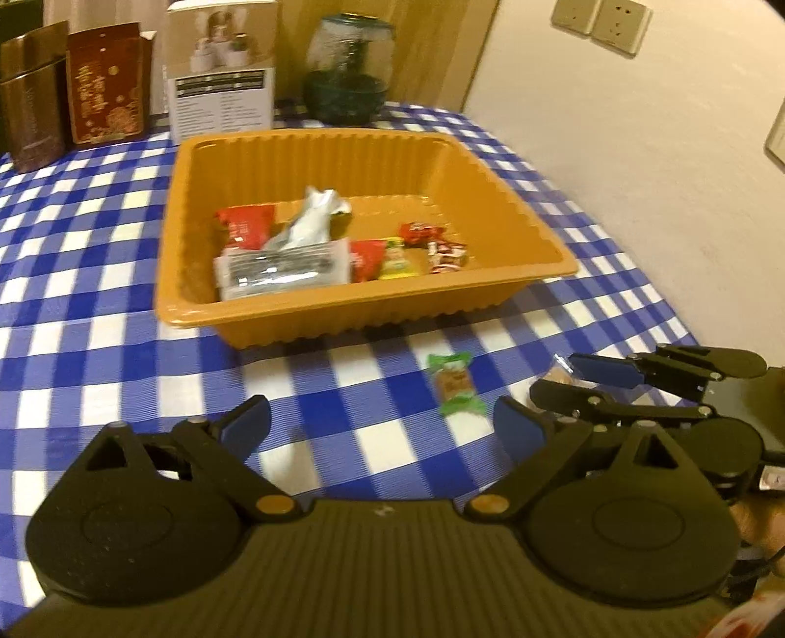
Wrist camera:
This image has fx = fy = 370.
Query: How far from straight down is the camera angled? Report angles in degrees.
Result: Approx. 42 degrees.
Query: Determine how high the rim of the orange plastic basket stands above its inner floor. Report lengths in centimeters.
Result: Approx. 6.4 centimeters.
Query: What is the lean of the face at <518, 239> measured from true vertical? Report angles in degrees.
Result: Approx. 14 degrees.
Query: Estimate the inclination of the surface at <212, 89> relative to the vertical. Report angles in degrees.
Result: Approx. 1 degree.
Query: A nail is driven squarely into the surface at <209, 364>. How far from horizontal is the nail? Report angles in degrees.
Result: Approx. 90 degrees.
